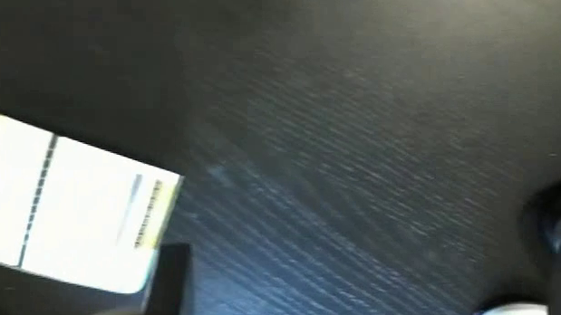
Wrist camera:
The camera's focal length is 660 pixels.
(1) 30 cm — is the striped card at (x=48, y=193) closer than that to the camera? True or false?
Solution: False
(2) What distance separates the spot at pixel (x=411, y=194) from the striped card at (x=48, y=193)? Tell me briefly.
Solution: 23.7 cm
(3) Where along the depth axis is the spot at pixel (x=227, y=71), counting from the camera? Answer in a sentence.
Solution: It's 41.0 cm away.
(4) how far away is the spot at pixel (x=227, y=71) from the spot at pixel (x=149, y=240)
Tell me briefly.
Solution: ~12.3 cm
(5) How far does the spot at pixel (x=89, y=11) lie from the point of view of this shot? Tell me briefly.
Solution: Estimated at 39.4 cm.
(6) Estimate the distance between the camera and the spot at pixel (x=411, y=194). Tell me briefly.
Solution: Close to 44.3 cm.
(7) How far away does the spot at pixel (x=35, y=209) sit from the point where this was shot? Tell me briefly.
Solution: Somewhere near 42.4 cm.
